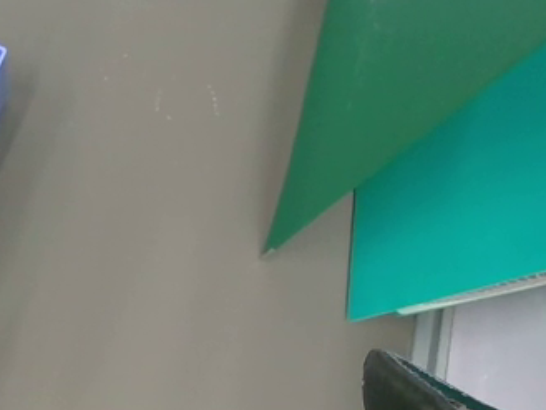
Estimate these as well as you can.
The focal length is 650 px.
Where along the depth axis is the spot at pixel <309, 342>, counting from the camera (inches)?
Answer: 20.3in
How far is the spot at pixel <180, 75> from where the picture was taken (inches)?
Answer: 22.4in
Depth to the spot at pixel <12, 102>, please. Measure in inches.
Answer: 20.3in
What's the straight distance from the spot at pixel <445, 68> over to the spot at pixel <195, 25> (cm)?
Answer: 31.2cm
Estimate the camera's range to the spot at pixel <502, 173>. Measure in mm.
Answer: 431mm
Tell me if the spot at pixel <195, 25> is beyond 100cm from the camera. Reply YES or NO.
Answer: NO
